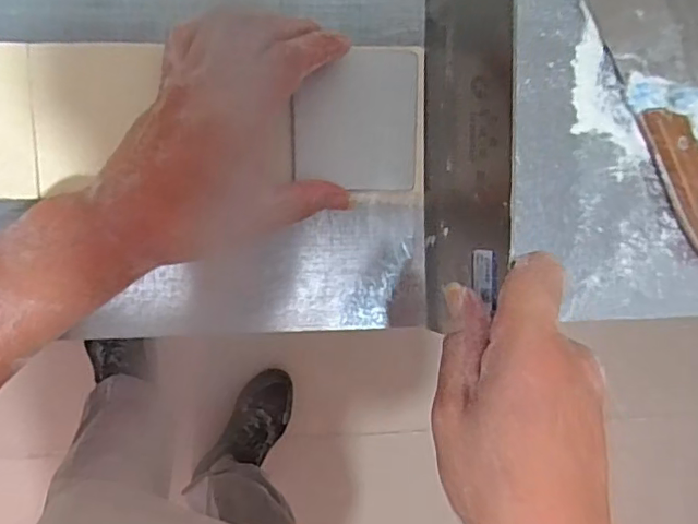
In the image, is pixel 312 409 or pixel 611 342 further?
pixel 611 342

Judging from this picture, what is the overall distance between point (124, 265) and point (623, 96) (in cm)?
34.3

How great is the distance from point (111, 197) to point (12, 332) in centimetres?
8.1

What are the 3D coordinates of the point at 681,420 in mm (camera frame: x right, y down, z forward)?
(870, 417, 1671)

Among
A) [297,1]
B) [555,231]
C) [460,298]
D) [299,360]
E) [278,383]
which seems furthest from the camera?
[299,360]

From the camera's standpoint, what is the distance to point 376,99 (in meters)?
0.38

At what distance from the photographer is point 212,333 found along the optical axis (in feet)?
3.91

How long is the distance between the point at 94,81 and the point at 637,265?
0.39m

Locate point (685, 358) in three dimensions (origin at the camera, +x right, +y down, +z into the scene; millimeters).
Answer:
(863, 248, 1637)

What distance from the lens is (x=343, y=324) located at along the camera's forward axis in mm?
416

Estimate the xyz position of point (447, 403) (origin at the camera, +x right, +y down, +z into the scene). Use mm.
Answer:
(45, 65, 284)

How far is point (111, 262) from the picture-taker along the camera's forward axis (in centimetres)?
29.8

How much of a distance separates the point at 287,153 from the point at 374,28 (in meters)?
0.10

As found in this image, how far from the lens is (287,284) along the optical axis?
40.4 centimetres

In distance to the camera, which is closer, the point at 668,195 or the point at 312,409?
the point at 668,195

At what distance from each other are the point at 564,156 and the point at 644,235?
8.4 cm

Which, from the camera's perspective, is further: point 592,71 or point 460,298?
point 592,71

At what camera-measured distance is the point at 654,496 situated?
1.76 metres

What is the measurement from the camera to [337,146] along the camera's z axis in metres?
0.38

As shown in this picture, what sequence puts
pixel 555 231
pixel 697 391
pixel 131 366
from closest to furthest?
pixel 555 231
pixel 131 366
pixel 697 391

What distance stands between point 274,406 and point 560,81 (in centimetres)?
93.1

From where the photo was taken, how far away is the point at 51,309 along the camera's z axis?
0.28 meters

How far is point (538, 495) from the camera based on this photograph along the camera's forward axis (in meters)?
0.26
